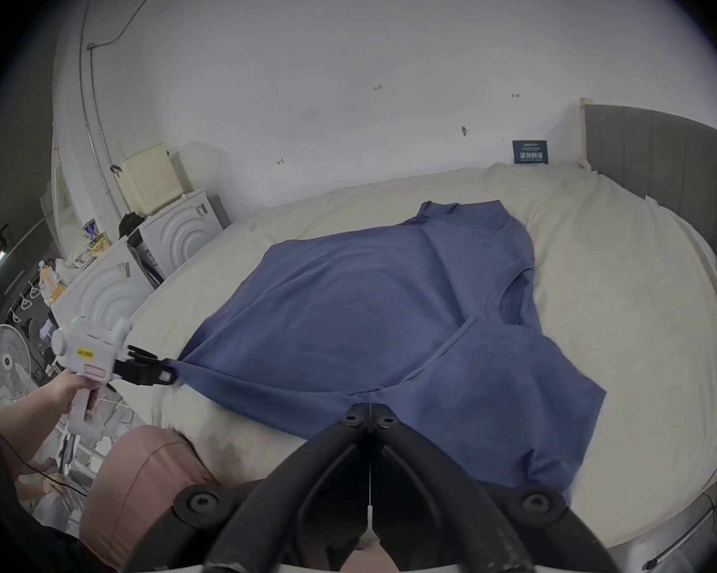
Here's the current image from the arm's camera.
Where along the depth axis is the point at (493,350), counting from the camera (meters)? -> 0.227 meters
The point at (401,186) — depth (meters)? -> 0.888 meters
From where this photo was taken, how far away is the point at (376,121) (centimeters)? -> 97.9 centimeters
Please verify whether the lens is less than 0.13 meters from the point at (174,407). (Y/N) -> N
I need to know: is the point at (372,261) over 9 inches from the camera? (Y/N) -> Y
